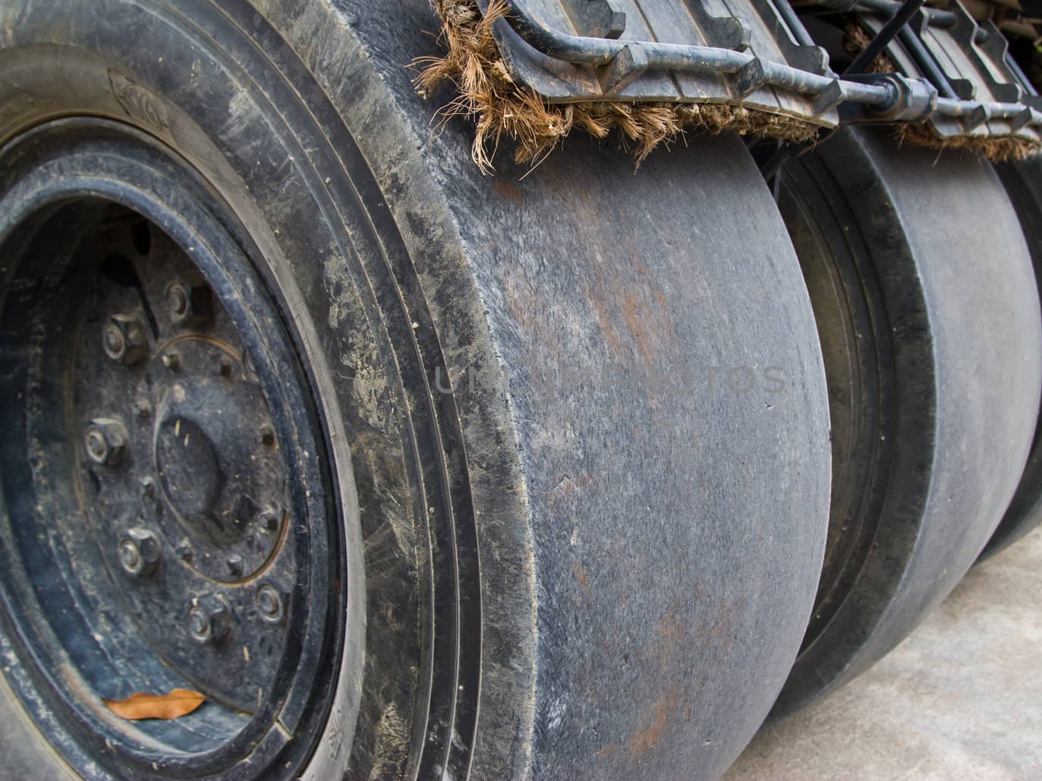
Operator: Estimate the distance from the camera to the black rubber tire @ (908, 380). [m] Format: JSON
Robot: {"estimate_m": 2.39}
